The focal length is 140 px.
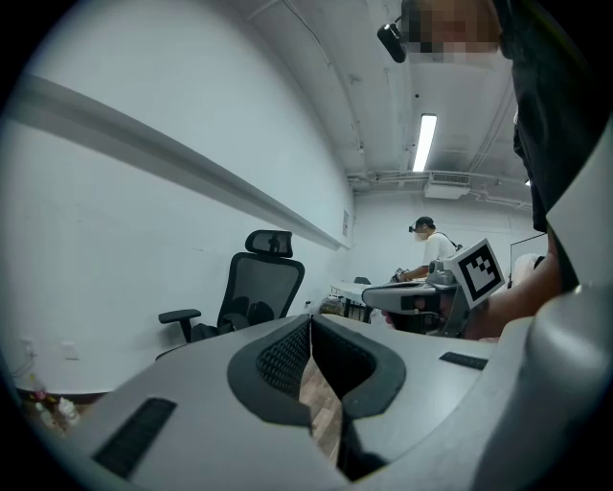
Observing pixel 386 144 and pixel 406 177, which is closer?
pixel 386 144

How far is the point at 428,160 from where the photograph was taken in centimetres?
206.4

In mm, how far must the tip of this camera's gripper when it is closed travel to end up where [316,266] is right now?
2091

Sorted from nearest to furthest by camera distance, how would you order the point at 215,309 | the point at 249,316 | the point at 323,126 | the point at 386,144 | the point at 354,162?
the point at 249,316
the point at 215,309
the point at 323,126
the point at 386,144
the point at 354,162

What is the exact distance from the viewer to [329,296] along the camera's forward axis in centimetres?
269.6

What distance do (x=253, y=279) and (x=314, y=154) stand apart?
1.615 meters

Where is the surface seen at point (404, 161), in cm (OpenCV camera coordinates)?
(191.9, -163.9, 229.1)

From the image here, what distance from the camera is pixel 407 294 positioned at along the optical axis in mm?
157

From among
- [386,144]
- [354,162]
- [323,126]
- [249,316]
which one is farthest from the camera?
[354,162]

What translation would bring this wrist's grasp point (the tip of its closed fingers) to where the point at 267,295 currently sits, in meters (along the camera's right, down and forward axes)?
(-0.230, 0.236, 0.671)

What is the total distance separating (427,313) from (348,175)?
3413mm

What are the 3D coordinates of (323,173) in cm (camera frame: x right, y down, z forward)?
(23.0, -101.0, 190.0)

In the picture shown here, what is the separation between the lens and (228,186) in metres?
0.893

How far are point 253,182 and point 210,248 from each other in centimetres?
52.1

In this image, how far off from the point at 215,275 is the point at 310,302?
1.515m

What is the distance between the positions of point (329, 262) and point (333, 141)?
7.083 feet

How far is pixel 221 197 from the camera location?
86.2cm

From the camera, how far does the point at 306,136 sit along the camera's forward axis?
145.7 cm

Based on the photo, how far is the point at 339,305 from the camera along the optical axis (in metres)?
2.343

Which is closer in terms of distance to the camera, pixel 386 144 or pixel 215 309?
pixel 215 309

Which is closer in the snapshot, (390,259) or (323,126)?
(323,126)

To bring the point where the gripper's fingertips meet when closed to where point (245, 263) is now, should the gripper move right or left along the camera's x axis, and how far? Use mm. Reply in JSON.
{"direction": "left", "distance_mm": 414}

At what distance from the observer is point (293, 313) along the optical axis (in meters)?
1.696

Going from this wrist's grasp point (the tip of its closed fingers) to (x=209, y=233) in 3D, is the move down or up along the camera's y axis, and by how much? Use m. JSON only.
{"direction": "up", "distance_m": 0.126}

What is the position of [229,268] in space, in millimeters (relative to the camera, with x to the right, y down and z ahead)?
(-554, 172, 955)

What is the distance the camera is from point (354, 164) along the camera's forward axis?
265.8 centimetres

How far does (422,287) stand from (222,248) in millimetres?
1044
